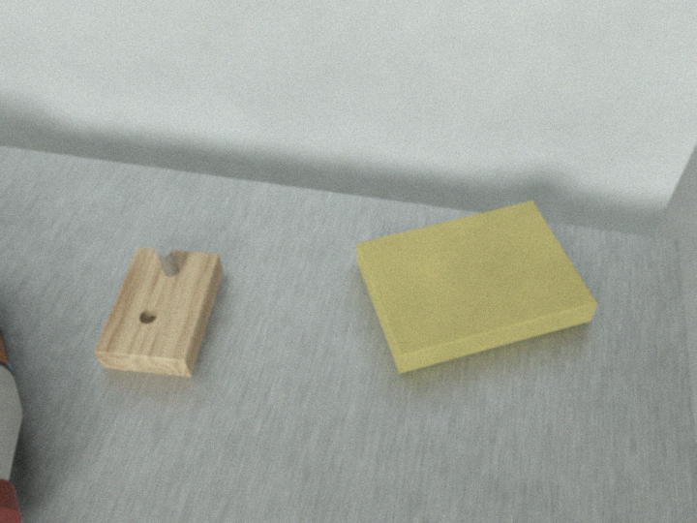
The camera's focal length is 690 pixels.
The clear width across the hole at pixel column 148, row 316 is 0.8 centimetres.
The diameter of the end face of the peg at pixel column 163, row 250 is 0.8 centimetres.
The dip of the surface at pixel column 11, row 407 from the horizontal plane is 81 deg.
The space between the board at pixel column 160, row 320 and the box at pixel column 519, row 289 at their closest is 7.1 centimetres.
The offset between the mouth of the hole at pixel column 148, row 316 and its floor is 0.6 centimetres.
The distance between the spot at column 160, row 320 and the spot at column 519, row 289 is 17.3 centimetres.
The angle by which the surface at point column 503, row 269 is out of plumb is 90 deg.
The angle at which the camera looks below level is 52 deg.
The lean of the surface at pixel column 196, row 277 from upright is 90 deg.
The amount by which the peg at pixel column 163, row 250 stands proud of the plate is 1.7 centimetres.
